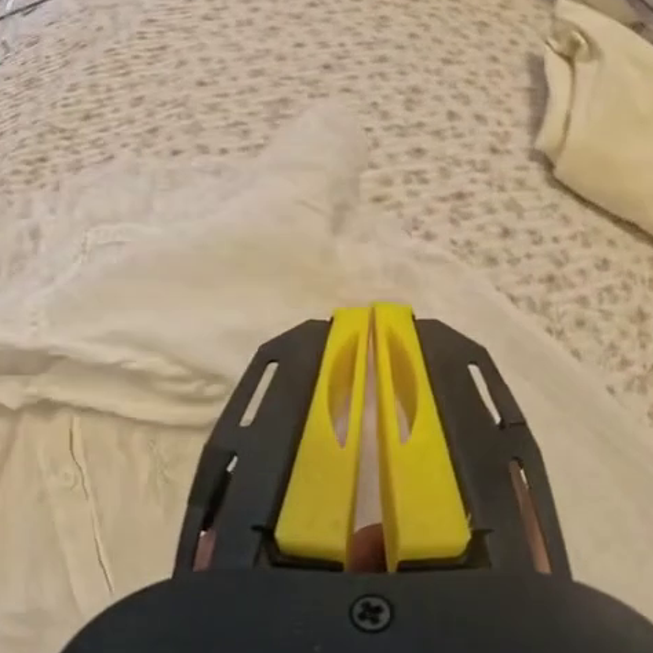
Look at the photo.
<question>From the viewpoint of this shot, is the spot at pixel (x=441, y=181) under 10 cm away? Write 1 for yes and 0 for no.</question>
<answer>0</answer>
<question>the spot at pixel (x=87, y=240) further than 10 cm from cam
Write 1 for yes and 0 for no.</question>
<answer>1</answer>
<question>Say how far the spot at pixel (x=524, y=372) is from the spot at pixel (x=87, y=240). Use centimeters. A rough figure will do.</question>
<answer>33 cm</answer>
<question>distance the spot at pixel (x=408, y=50) and the spot at pixel (x=81, y=539)
Use centimeters. A rough figure will do.</question>
<answer>50 cm</answer>
<question>The spot at pixel (x=81, y=539) is how far from the camera, in centimeters? A rough figure will do.</question>
<answer>21 cm</answer>
